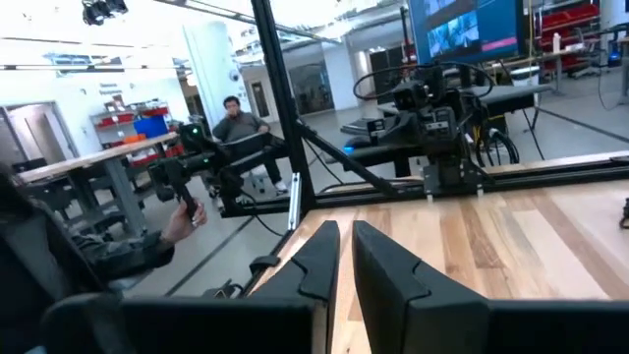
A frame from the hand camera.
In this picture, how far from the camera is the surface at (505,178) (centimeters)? The camera is 72.6 centimeters from the surface at (505,178).
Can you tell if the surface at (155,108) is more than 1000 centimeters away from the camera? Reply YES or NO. NO
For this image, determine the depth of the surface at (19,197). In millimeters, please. It's roughly 697 millimeters from the lens.
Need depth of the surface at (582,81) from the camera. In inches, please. Roughly 209.9 inches.
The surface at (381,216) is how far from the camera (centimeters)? Close to 72.3 centimeters.
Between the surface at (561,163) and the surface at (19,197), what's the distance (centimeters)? ~122.6 centimeters
